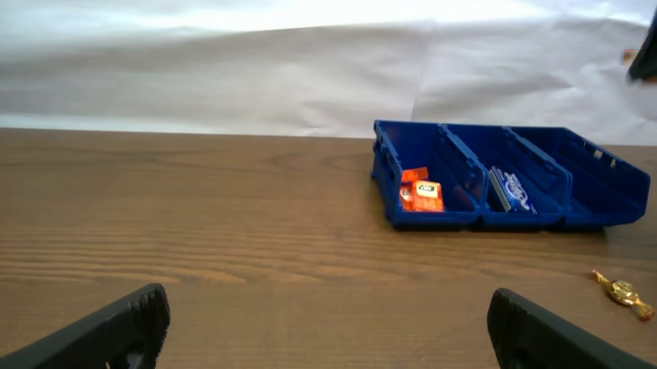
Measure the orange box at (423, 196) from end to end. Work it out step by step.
Physical size ≈ 3.5 cm
Opposite edges: (413, 196), (441, 196)
Size in the image = 441 - 413 = 28 px
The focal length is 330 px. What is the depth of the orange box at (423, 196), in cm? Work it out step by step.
Depth = focal length * physical size / size in the image = 330 * 3.5 / 28 = 41.2 cm
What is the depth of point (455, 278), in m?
0.339
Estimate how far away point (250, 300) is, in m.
0.302
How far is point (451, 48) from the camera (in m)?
0.545
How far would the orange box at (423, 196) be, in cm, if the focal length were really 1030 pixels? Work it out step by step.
Depth = focal length * physical size / size in the image = 1030 * 3.5 / 28 = 128.8 cm
